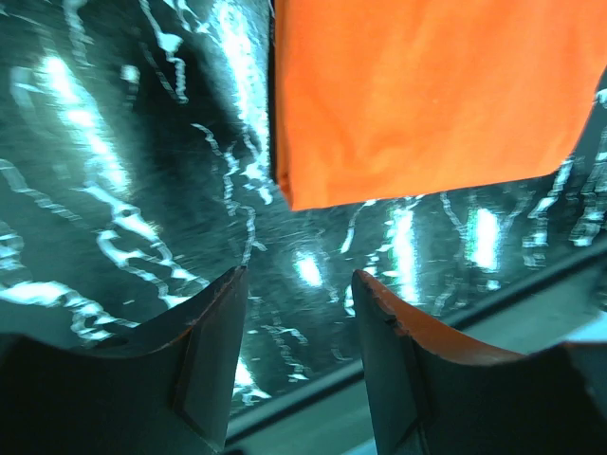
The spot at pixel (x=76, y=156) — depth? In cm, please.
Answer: 16.1 cm from the camera.
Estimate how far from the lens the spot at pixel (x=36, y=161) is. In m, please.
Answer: Its depth is about 0.157 m.
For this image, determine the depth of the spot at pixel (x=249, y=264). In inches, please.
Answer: That's 8.9 in.
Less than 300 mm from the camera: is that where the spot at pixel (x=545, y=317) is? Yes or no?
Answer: no
